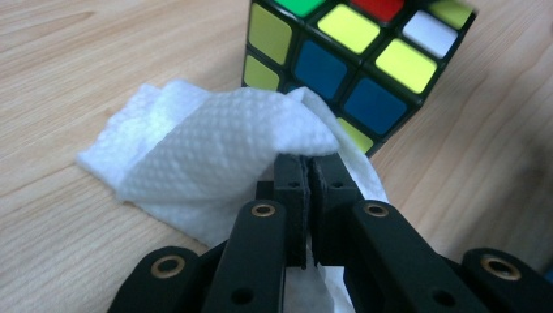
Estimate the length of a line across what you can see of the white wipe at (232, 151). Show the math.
Actual span ~ 8.3 cm
Endpoints: (107, 184), (337, 124)
Span in the image = sqrt((337 - 107)**2 + (184 - 124)**2) = 238 px
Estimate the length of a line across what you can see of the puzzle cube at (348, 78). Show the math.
Actual span ~ 7.0 cm
Endpoints: (243, 78), (437, 78)
Span in the image = 437 - 243 = 194 px
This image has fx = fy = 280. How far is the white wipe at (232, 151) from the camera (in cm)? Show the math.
Distance = focal length * actual span / span in the image = 280 * 8.3 / 238 = 9.8 cm
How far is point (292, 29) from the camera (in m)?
0.083
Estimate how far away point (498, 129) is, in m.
0.152
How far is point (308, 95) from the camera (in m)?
0.090
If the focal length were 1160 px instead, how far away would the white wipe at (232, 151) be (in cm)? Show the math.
Distance = focal length * actual span / span in the image = 1160 * 8.3 / 238 = 40.5 cm
